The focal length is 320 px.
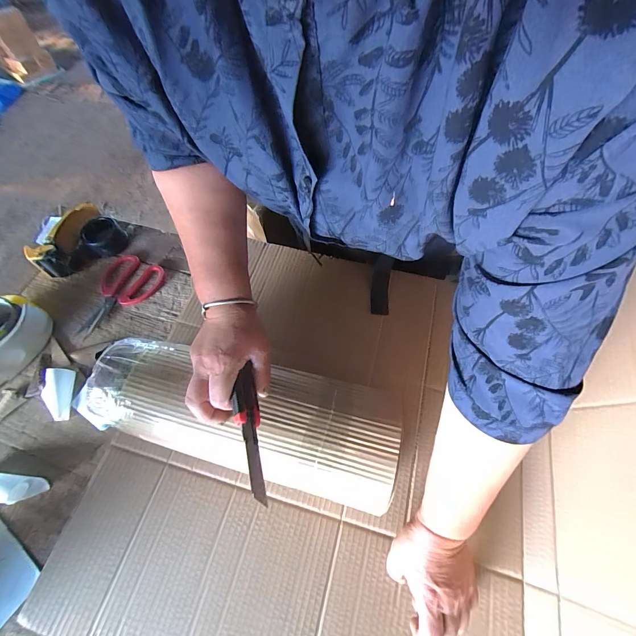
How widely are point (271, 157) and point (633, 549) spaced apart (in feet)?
1.696

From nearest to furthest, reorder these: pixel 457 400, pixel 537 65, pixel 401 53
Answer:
1. pixel 537 65
2. pixel 401 53
3. pixel 457 400

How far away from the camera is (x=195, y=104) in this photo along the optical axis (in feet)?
0.780

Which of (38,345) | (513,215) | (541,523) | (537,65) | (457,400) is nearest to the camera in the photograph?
(537,65)

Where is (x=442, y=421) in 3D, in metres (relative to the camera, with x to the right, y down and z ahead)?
(0.142, 0.117, 0.362)

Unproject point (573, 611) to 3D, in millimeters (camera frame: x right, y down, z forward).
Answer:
(281, 323, 351)

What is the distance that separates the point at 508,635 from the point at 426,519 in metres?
0.168

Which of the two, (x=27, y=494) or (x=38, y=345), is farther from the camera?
(x=38, y=345)

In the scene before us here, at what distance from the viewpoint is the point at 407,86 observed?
0.529ft

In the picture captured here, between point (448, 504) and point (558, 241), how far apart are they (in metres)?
0.299

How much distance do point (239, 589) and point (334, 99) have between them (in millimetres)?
523

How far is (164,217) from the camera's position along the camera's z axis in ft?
5.344

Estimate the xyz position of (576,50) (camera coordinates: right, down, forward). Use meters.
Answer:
(0.094, -0.097, 0.115)

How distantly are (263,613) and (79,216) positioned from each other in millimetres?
758

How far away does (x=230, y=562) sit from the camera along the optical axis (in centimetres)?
41.0

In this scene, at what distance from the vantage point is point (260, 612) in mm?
386

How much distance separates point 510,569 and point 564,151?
48.8cm

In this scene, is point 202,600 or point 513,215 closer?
point 513,215

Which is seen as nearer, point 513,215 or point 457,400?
point 513,215

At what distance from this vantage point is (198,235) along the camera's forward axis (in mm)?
361

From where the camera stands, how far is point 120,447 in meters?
0.472

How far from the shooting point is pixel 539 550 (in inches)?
15.64

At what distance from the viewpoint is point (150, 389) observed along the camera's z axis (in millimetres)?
387
